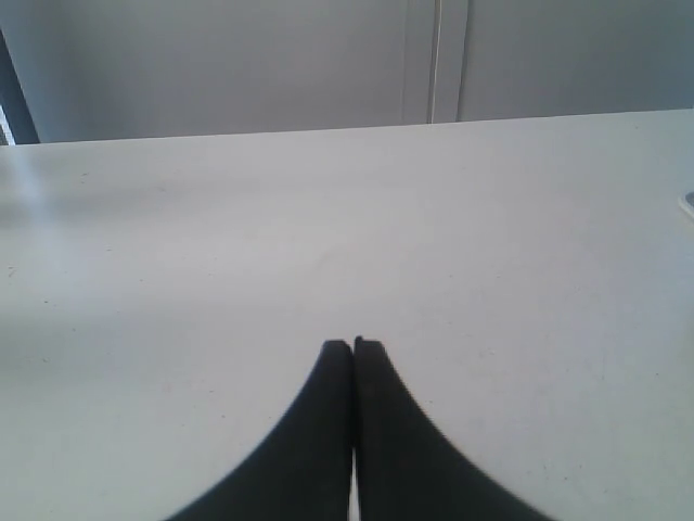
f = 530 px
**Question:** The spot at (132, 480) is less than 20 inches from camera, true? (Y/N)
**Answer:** Y

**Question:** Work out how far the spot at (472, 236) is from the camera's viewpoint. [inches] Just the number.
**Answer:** 19.4

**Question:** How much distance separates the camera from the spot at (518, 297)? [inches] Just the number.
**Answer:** 16.1

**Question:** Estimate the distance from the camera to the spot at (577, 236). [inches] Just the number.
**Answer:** 19.2

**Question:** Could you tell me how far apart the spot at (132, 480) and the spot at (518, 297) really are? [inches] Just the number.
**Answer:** 11.3

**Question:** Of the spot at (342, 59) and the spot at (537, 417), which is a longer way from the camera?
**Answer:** spot at (342, 59)

